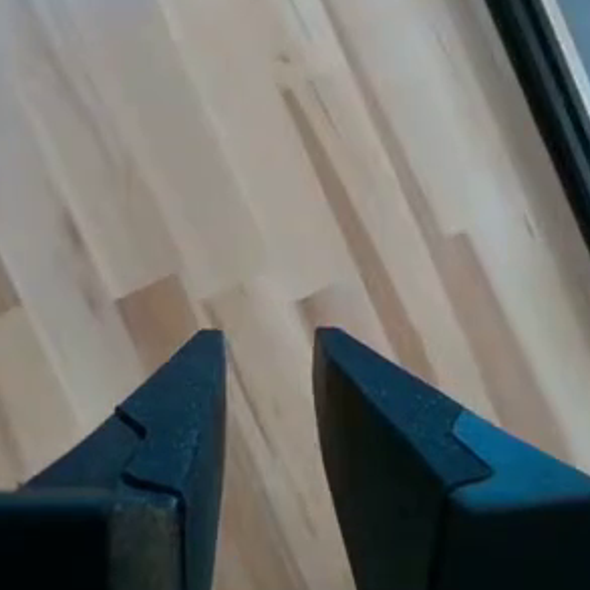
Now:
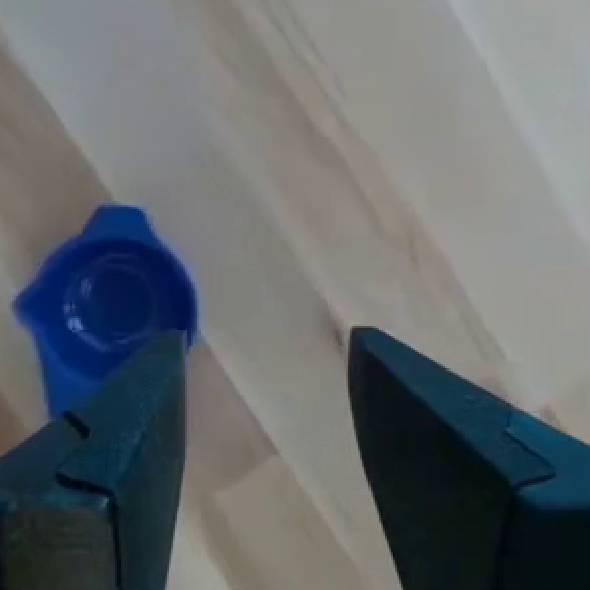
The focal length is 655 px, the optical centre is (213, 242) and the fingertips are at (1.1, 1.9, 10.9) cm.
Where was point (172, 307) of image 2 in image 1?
out of view
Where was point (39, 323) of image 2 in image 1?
out of view
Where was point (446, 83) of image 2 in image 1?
[164, 82]
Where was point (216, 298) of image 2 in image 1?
out of view
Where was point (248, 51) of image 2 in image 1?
[40, 38]
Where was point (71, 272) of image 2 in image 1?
out of view
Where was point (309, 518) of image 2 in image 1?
[37, 355]
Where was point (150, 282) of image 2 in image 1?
out of view
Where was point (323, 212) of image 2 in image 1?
[73, 146]
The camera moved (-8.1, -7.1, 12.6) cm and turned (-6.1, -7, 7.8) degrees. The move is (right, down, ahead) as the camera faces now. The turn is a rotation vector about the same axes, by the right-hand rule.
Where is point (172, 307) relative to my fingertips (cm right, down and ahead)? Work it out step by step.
Match in image 1: out of view, so can't triangulate
Estimated depth ~ 21.7 cm
Right of the camera = (x - centre x) * depth / focal length = (172 - 213) * 21.7 / 655 = -1.4 cm
Down from the camera = (y - centre y) * depth / focal length = (307 - 242) * 21.7 / 655 = 2.2 cm
Offset = (right, down, depth) - fingertips = (-1.4, 2.2, 21.7) - (1.1, 1.9, 10.9) = (-2.5, 0.3, 10.8) cm
Between the fingers? no
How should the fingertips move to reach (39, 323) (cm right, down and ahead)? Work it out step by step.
Match in image 1: out of view, so can't triangulate
Estimated depth ~ 21.1 cm
Right of the camera = (x - centre x) * depth / focal length = (39 - 213) * 21.1 / 655 = -5.6 cm
Down from the camera = (y - centre y) * depth / focal length = (323 - 242) * 21.1 / 655 = 2.6 cm
Offset = (right, down, depth) - fingertips = (-5.6, 2.6, 21.1) - (1.1, 1.9, 10.9) = (-6.7, 0.7, 10.2) cm
Between the fingers? no
